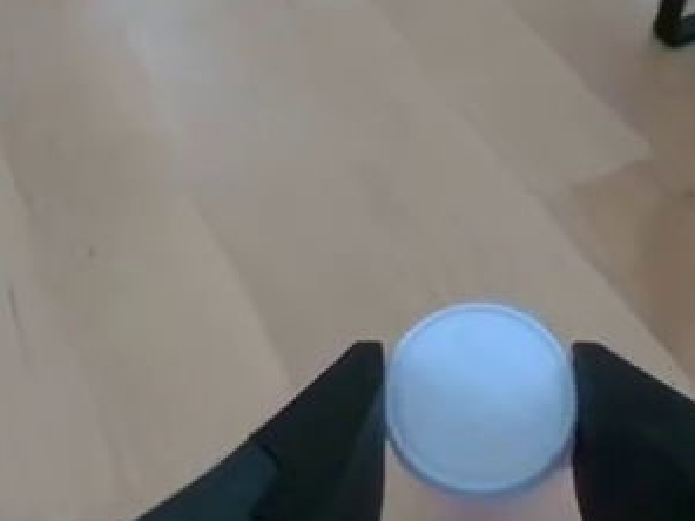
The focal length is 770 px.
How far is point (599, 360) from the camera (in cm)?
9.6
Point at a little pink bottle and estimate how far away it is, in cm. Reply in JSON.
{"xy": [477, 397], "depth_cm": 9.9}
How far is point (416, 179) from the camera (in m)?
0.245
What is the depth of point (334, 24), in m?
0.288
